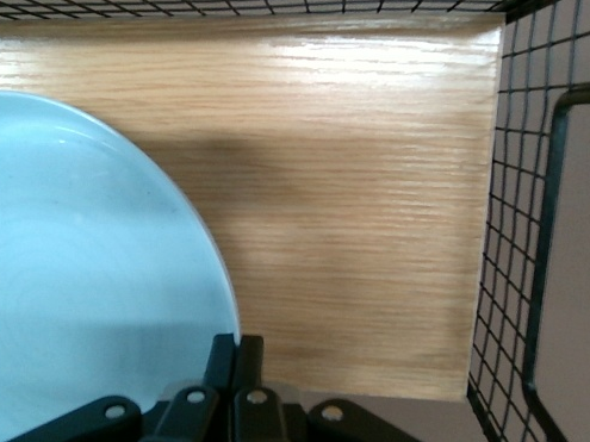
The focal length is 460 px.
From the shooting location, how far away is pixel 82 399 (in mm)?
195

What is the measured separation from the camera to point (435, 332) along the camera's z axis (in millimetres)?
192

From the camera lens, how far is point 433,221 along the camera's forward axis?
181 mm

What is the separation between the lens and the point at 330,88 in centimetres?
17.2

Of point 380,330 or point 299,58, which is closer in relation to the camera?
point 299,58

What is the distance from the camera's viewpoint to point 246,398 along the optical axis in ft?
0.39

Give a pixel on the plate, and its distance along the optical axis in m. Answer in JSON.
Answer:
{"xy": [30, 291], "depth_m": 0.188}

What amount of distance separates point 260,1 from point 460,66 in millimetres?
75

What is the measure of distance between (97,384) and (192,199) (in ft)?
0.29

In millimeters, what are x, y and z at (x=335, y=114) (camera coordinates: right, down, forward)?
(15, -40, 174)

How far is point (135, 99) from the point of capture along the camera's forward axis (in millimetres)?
179

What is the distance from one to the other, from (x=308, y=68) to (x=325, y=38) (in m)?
0.01

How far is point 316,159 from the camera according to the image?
0.588ft

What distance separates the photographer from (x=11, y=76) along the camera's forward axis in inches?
7.13

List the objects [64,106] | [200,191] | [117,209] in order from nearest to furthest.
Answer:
[64,106] < [117,209] < [200,191]

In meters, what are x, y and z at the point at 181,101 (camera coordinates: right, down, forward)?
(-0.045, -0.047, 0.178)

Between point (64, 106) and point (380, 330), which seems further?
point (380, 330)

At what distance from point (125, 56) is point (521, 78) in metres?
0.15
